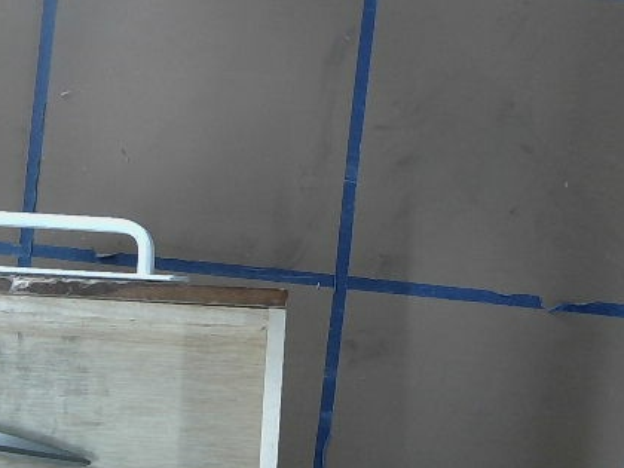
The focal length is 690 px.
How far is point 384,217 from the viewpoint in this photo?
0.525 meters

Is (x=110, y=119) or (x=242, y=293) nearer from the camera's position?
(x=242, y=293)

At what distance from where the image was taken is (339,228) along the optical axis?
524 mm

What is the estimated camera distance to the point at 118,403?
39.8cm

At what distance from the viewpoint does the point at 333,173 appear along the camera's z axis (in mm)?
525

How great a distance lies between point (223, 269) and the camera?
52.1 cm

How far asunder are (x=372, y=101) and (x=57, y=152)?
0.792ft

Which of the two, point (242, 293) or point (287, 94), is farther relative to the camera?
point (287, 94)

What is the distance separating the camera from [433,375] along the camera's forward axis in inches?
20.67

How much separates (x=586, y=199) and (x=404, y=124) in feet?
0.482

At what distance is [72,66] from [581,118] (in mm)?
385

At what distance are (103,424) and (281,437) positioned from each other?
16.5 cm

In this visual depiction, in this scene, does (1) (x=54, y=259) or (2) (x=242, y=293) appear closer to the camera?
(2) (x=242, y=293)

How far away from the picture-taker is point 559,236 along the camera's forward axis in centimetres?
53.0

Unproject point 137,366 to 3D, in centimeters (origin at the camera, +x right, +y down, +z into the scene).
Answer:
(-10.3, 7.8, 40.1)

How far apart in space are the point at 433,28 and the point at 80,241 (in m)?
0.310

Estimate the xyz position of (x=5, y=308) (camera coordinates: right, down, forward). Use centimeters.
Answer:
(-16.6, 4.0, 36.5)

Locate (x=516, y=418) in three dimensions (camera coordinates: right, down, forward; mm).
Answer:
(154, 140, 527)

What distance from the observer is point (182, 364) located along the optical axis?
0.401 metres

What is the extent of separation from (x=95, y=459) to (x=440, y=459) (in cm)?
26.2

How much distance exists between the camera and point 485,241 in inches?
20.78
